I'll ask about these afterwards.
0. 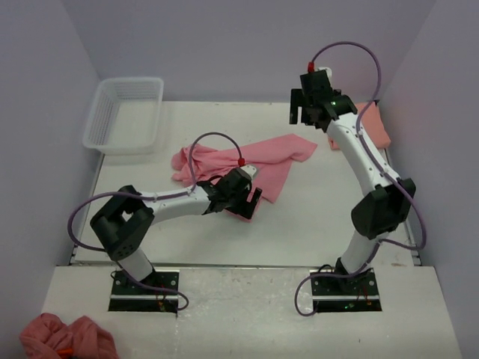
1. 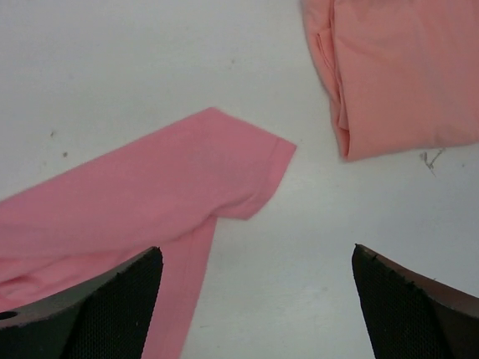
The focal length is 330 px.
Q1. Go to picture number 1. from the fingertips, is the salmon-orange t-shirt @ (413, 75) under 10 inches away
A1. No.

